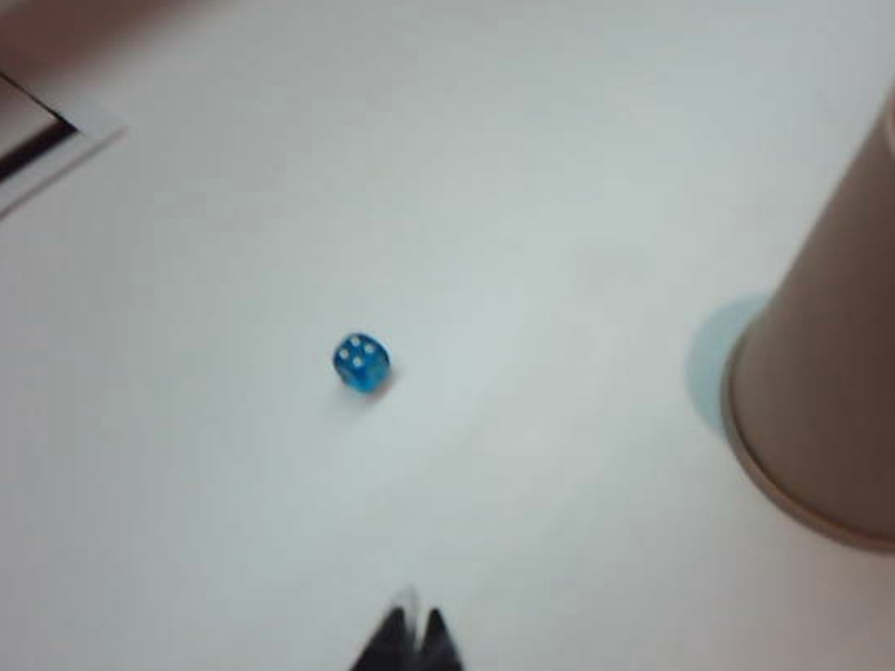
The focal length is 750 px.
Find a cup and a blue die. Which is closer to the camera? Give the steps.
Cup: at (862, 385), depth ≈ 14.2 cm
Blue die: at (359, 361), depth ≈ 20.3 cm
Depths: 14.2 < 20.3
Closer to the camera: cup
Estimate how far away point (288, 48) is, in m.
0.305
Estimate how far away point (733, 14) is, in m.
0.290
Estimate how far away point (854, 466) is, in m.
0.158
